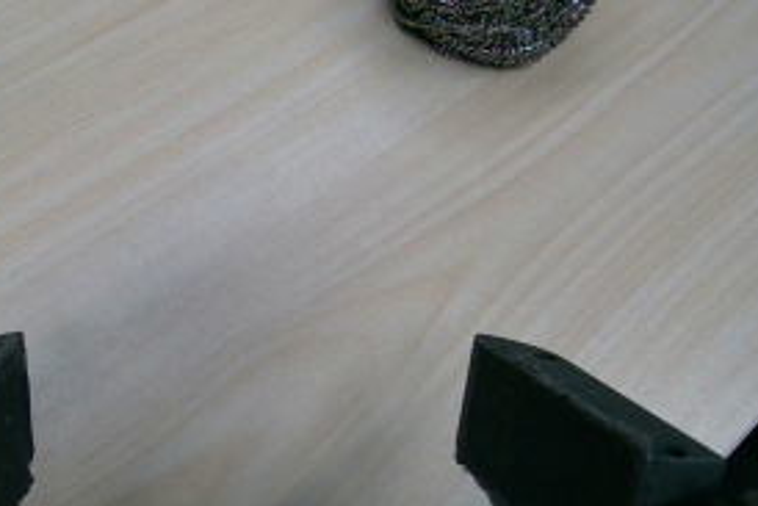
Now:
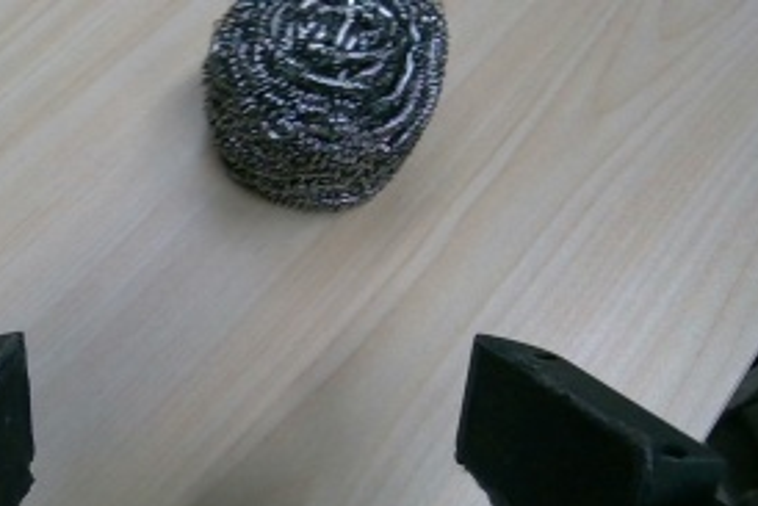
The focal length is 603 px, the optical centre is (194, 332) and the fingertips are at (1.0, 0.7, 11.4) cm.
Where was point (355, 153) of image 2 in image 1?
out of view
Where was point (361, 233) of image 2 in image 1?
[523, 90]
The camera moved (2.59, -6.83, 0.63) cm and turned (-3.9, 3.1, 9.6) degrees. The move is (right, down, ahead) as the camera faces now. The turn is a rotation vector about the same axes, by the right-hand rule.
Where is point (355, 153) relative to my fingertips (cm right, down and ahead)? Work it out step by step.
In image 1: out of view, so can't triangulate
Depth by eye ≈ 13.9 cm
Right of the camera = (x - centre x) × depth / focal length = (355 - 194) × 13.9 / 603 = 3.7 cm
Down from the camera = (y - centre y) × depth / focal length = (153 - 332) × 13.9 / 603 = -4.1 cm
From the fingertips = (right, down, depth) - fingertips = (3.7, -4.1, 13.9) - (1.0, 0.7, 11.4) = (2.7, -4.8, 2.5) cm
Between the fingers? no
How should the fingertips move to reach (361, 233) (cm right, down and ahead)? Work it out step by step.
In image 1: (523, 90)
Lens distortion: small
Without the rotation = (523, 90) rotated by (3.9, -3.1, -9.6) degrees = (444, -2)
Parallax in y = -2 - 233 = -235 px
Pixels from centre = -2 - 332 = -334 px
Depth = (focal length × move down - pixels from centre × move ahead) / parallax = (603 × (-6.83) - (-334) × 0.63) / (-235) = (-4118.49 - (-210.42)) / (-235) = -3908.07 / (-235) = 16.6 cm
Right of the camera = (x - centre x) × depth / focal length = (361 - 194) × 16.6 / 603 = 4.6 cm
Down from the camera = (y - centre y) × depth / focal length = (233 - 332) × 16.6 / 603 = -2.7 cm
From the fingertips = (right, down, depth) - fingertips = (4.6, -2.7, 16.6) - (1.0, 0.7, 11.4) = (3.6, -3.4, 5.2) cm
Between the fingers? no
